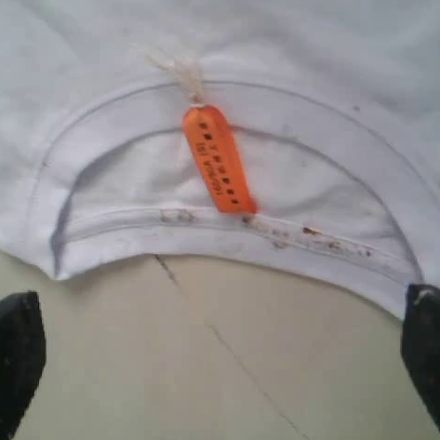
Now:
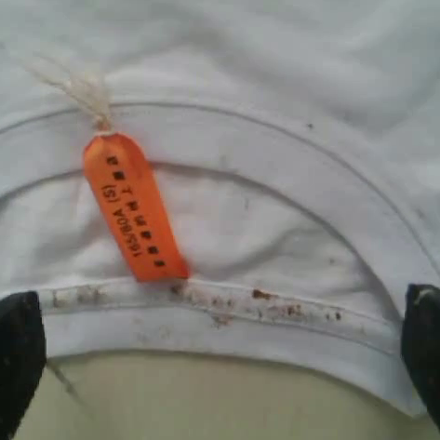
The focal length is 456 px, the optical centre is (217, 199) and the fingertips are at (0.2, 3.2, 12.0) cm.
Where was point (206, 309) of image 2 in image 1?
[268, 236]
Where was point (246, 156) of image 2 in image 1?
[305, 128]
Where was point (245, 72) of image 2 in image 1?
[307, 62]
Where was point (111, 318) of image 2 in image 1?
[200, 234]
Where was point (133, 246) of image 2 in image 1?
[216, 187]
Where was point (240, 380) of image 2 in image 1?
[290, 288]
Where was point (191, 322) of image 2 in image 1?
[257, 244]
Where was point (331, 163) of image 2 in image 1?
[372, 138]
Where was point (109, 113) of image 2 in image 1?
[202, 88]
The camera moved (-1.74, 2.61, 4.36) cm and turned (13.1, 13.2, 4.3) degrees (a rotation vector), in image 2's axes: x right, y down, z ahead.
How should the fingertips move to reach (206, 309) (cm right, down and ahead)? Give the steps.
In image 1: (268, 236)
Lens distortion: small
With the camera's turn undone = (268, 236) rotated by (-13.1, -13.2, -4.3) degrees = (169, 345)
Shift in x = 169 − 206 = -37 px
Pixels from centre = 169 − 217 = -48 px
Depth = (focal length × move right − pixels from centre × move ahead) / shift = (456 × (-1.74) − (-48) × 4.36) / (-37) = (-793.44 − (-209.28)) / (-37) = -584.16 / (-37) = 15.8 cm
Right of the camera = (x − centre x) × depth / focal length = (206 − 217) × 15.8 / 456 = -0.4 cm
Down from the camera = (y − centre y) × depth / focal length = (309 − 199) × 15.8 / 456 = 3.8 cm
Offset = (right, down, depth) − fingertips = (-0.4, 3.8, 15.8) − (0.2, 3.2, 12.0) = (-0.6, 0.6, 3.8) cm
Would closing now pinch that exact spot? no
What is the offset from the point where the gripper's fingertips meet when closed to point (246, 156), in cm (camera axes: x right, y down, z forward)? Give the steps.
In image 1: (305, 128)
Lens distortion: small
With the camera's turn undone = (305, 128) rotated by (-13.1, -13.2, -4.3) degrees = (197, 231)
Shift in y = 231 − 156 = 75 px
Pixels from centre = 231 − 199 = 32 px
Depth = (focal length × move down − pixels from centre × move ahead) / shift = (456 × 2.61 − 32 × 4.36) / 75 = (1190.16 − 139.52) / 75 = 1050.64 / 75 = 14.0 cm
Right of the camera = (x − centre x) × depth / focal length = (246 − 217) × 14.0 / 456 = 0.9 cm
Down from the camera = (y − centre y) × depth / focal length = (156 − 199) × 14.0 / 456 = -1.3 cm
Offset = (right, down, depth) − fingertips = (0.9, -1.3, 14.0) − (0.2, 3.2, 12.0) = (0.7, -4.5, 2.0) cm
Would closing now pinch that exact spot? no
